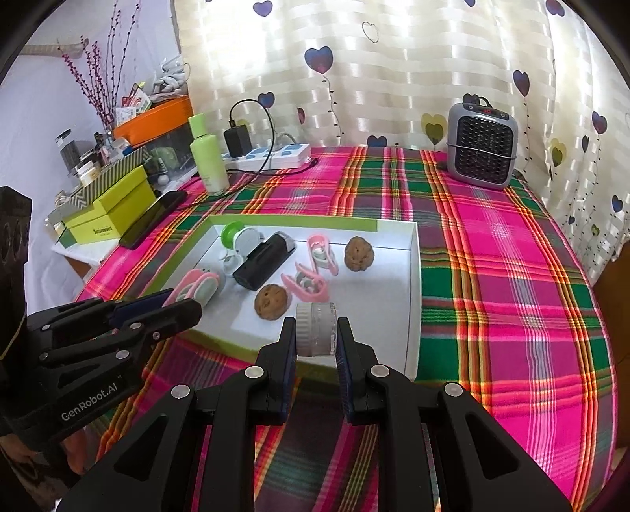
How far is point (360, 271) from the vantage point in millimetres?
221

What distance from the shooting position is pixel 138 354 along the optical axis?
0.08 m

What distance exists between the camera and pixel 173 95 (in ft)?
1.33

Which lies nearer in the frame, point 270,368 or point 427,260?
point 270,368

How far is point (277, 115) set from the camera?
525mm

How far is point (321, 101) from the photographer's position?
450 millimetres

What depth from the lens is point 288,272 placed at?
0.768 feet

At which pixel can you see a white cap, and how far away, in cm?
(315, 325), 10.4 cm

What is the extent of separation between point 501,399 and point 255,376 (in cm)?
16.9

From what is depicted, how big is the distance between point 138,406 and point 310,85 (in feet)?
2.00

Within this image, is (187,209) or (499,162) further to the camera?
(187,209)

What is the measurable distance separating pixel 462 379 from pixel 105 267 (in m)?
0.51

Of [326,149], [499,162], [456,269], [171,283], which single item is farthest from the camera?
[326,149]

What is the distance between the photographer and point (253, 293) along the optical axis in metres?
0.22

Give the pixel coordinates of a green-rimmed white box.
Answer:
(412, 299)

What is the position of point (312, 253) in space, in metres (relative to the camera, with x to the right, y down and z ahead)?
(0.000, -0.010, 0.228)

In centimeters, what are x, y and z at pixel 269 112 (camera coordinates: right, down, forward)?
(-11.1, -38.7, 52.4)

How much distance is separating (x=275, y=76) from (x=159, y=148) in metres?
0.34

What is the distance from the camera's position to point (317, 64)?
0.37 m
